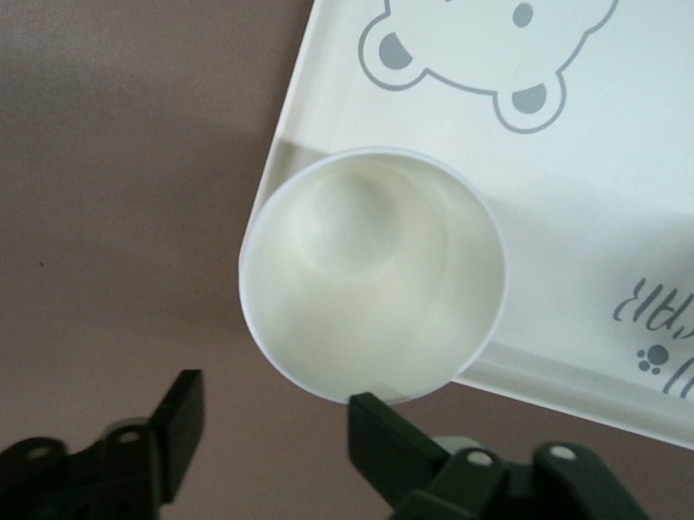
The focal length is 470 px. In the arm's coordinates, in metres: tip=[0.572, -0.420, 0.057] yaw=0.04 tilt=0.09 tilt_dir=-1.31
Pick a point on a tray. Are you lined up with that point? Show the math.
Tray: pixel (525, 60)
Spot straight below the gripper: (284, 339)
Gap right in the image: about 0.107 m
Gap up in the image: about 0.126 m
Image right, in the arm's axes = (cos(yaw), sin(yaw)) = (cos(0.04), sin(0.04)) = (0.999, 0.040)
Image up, in the arm's axes = (-sin(yaw), cos(yaw)) = (-0.040, 0.999)
Move = gap right * image right + gap up * image up = 0.107 * (0.999, 0.040) + 0.126 * (-0.040, 0.999) = (0.102, 0.130) m
Target = tip + move = (0.572, -0.420) + (0.102, 0.130) = (0.674, -0.290) m
Length of the move = sqrt(0.102^2 + 0.130^2) = 0.165 m
Lined up (within 0.02 m)? 0.165 >= 0.02, so no
